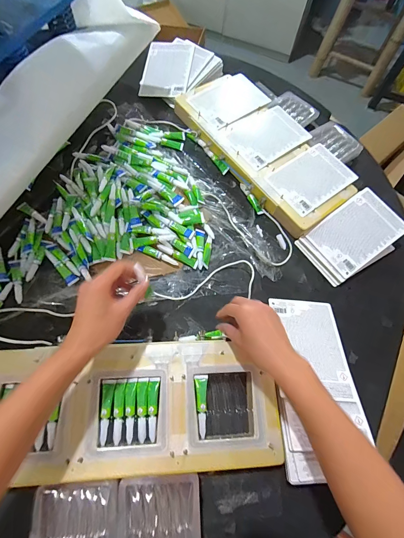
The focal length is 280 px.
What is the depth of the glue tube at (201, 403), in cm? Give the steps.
Edges: (201, 374), (200, 440)
Real size ≈ 9.5 cm
Size in the image = √((201 - 200)² + (440 - 374)²) = 66 px
Depth = focal length · real size / size in the image = 280 · 9.5 / 66 = 40.3 cm
